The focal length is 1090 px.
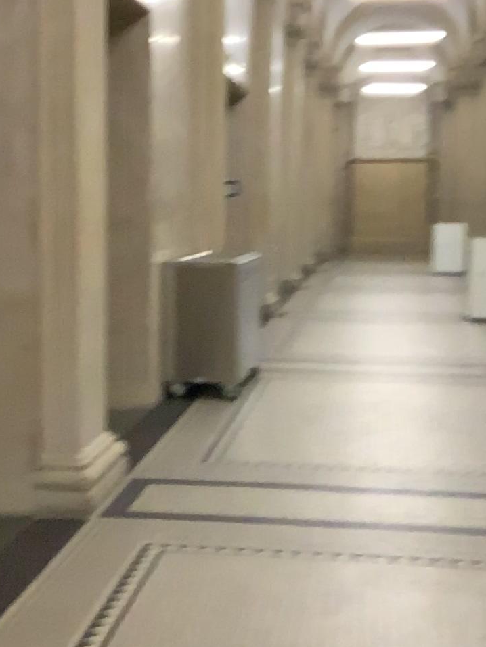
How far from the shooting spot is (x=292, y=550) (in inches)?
182

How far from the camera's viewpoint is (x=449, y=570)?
441 centimetres

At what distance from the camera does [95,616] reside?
387cm

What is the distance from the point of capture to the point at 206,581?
4.24 m
